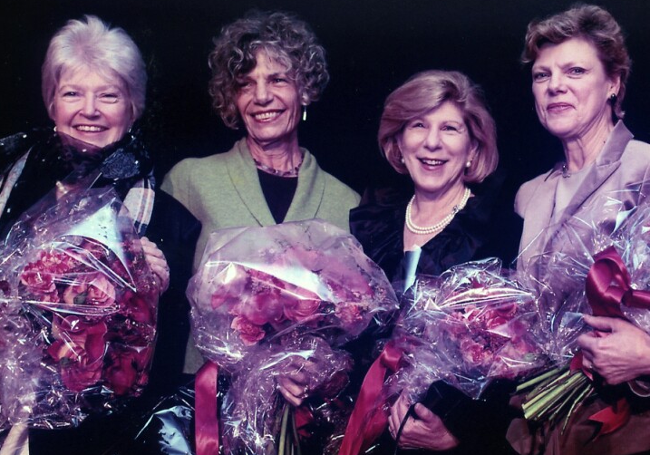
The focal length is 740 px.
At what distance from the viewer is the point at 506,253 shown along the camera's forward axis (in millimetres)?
2243

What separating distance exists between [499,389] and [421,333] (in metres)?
0.28

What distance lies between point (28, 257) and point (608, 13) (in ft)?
6.34

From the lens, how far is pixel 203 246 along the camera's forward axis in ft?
7.59

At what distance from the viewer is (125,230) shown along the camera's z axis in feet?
7.37

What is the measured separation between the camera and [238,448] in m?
2.18

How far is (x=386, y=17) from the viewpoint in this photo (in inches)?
94.2

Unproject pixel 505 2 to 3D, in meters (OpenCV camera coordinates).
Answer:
(0.58, -0.73, 2.36)

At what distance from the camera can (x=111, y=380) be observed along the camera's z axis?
85.8 inches

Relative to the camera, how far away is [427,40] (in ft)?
7.76

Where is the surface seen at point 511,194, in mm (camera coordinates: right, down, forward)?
(583, -103, 2280)

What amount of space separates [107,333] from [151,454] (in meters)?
0.40

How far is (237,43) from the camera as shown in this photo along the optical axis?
238 centimetres

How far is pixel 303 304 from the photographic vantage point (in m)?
2.08

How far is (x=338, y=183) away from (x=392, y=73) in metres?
0.39

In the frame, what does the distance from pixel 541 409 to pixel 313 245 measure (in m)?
0.83

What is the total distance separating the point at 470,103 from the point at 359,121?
35 centimetres

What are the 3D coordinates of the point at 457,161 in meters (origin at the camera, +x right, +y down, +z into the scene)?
(0.41, -0.20, 2.28)
